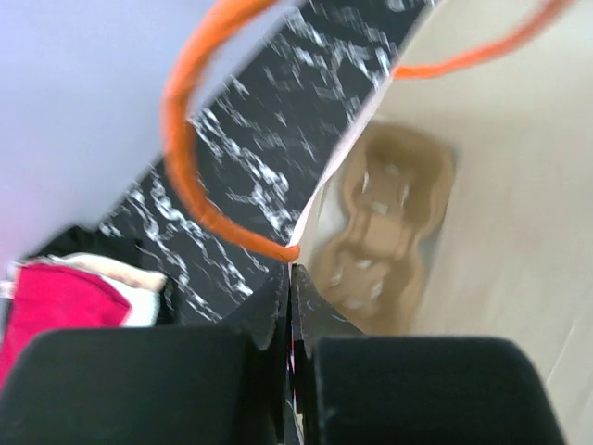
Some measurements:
- what is the distance from camera to point (239, 160) minus the distance to point (440, 407)
Report lengths in cm.
- Point (239, 160) is farther by 50.3 centimeters.
- Straight-line distance, point (110, 154) to point (173, 43), in cm?
- About 18.6 centimeters, straight-line.
- If I'm looking through this camera, how far away is point (343, 56), in cm?
- The depth is 51.1 centimeters.
- Where along the depth axis is point (68, 296), counting from the camera, in cm?
- It's roughly 51.2 centimeters from the lens.
- What's the distance from my viewpoint to point (296, 89), in cm?
- Roughly 52.6 centimeters from the viewpoint.
- Tell me if point (173, 43) is nearer to the camera than 100 centimeters.
- Yep.
